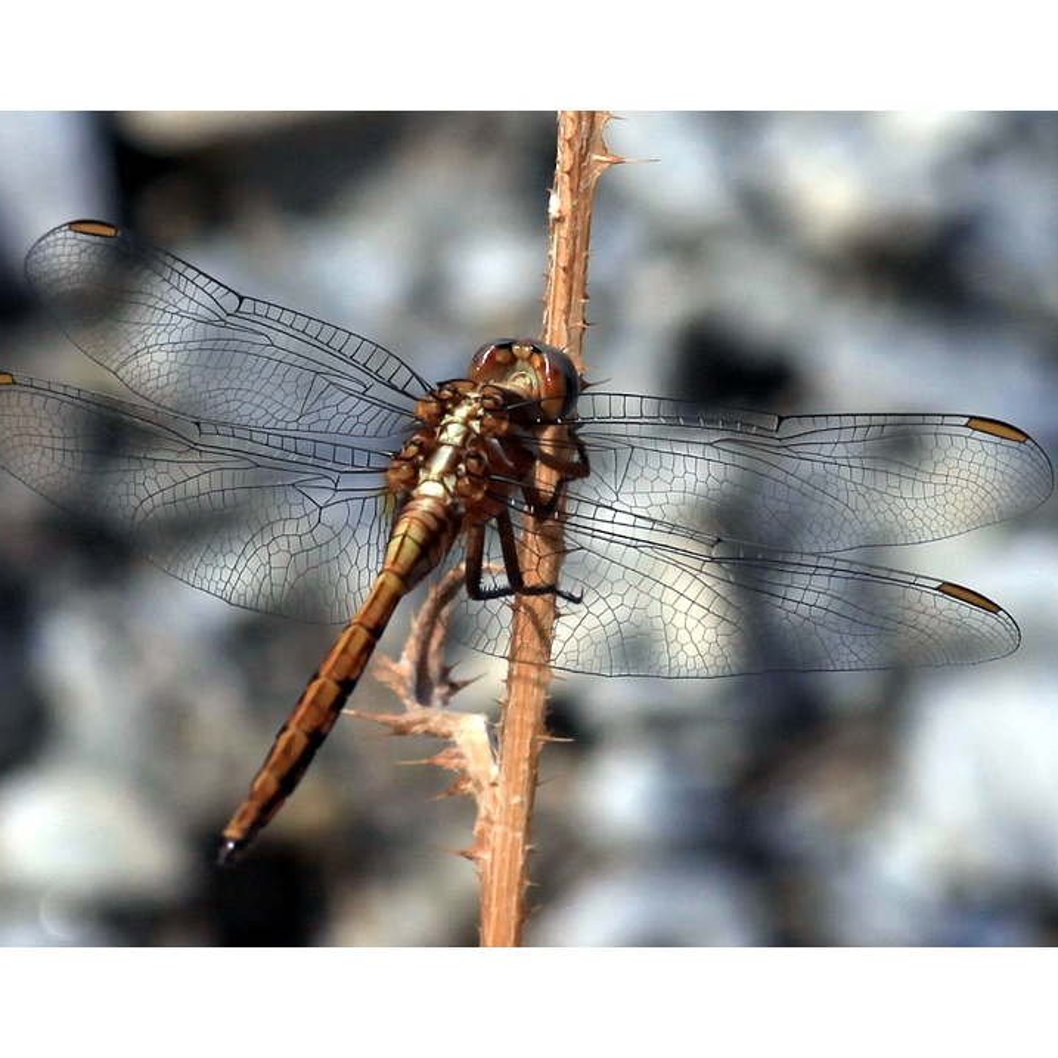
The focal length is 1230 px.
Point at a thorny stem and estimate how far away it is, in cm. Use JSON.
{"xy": [537, 548], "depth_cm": 7.3}
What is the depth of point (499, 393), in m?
0.074
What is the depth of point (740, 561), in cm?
7.2
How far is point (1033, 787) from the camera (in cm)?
10.0
